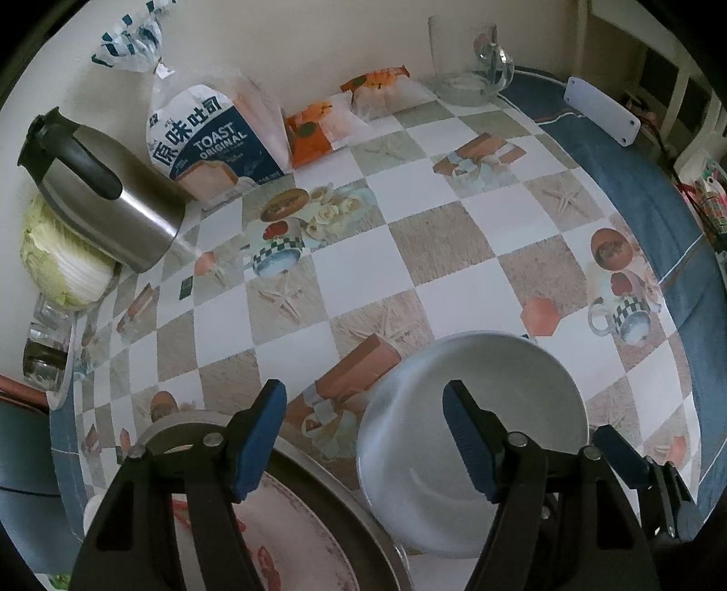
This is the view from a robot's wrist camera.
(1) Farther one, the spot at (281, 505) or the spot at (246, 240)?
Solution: The spot at (246, 240)
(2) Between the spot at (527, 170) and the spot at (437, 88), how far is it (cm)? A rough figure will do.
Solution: 17 centimetres
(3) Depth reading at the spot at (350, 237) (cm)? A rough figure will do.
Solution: 22 centimetres
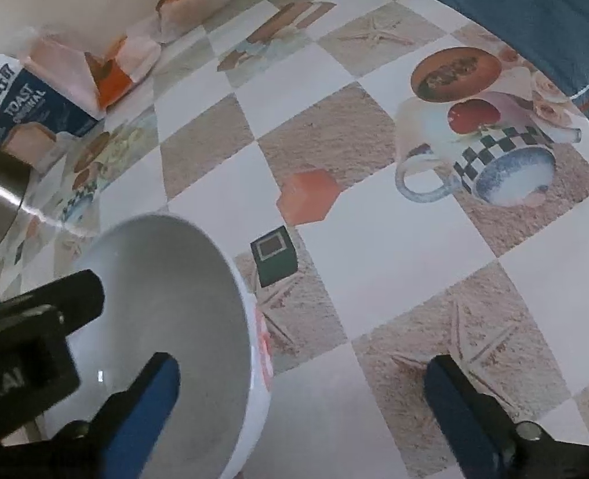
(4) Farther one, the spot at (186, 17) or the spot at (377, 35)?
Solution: The spot at (186, 17)
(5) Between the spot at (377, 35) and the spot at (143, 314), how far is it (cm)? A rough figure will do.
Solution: 21 centimetres
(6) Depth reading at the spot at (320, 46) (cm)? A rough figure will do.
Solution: 21 centimetres
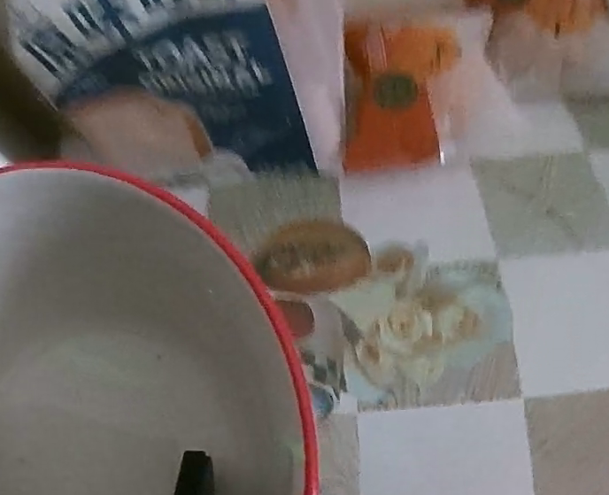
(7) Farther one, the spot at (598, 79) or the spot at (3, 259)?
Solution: The spot at (598, 79)
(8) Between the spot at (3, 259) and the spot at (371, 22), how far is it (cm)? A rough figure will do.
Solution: 24 centimetres
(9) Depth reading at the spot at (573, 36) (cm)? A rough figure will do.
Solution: 26 centimetres
